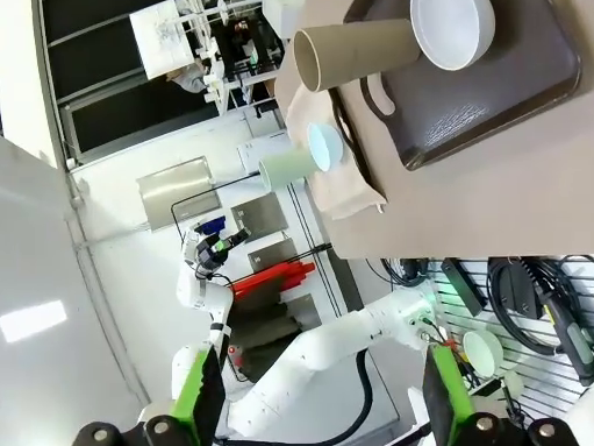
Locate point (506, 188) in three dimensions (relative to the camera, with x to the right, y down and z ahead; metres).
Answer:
(0.263, -0.046, 0.485)

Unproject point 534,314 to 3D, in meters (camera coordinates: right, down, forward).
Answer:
(0.444, 0.170, 0.690)

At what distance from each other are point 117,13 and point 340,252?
446.6cm

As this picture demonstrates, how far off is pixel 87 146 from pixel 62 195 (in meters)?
0.65

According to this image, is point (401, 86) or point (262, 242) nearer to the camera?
point (401, 86)

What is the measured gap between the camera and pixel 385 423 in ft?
14.60

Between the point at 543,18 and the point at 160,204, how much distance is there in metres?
4.35

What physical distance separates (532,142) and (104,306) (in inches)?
175.18

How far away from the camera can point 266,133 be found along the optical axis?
4.53m

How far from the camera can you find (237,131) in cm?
448.6

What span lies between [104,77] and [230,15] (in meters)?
2.01

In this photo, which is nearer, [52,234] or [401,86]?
[401,86]

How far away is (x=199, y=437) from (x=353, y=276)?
442.7cm

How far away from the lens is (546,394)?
71.9 centimetres

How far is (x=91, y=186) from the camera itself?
4237 millimetres

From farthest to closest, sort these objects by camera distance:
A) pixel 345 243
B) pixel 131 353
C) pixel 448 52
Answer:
pixel 131 353 → pixel 345 243 → pixel 448 52

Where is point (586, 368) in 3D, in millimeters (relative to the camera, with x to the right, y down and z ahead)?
(464, 231, 536)

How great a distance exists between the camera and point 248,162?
4487 mm

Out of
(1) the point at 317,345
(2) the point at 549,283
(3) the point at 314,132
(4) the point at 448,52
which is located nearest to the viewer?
(4) the point at 448,52

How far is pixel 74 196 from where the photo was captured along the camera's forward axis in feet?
13.75

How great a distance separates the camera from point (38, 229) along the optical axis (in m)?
3.16

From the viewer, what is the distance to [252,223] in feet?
15.01
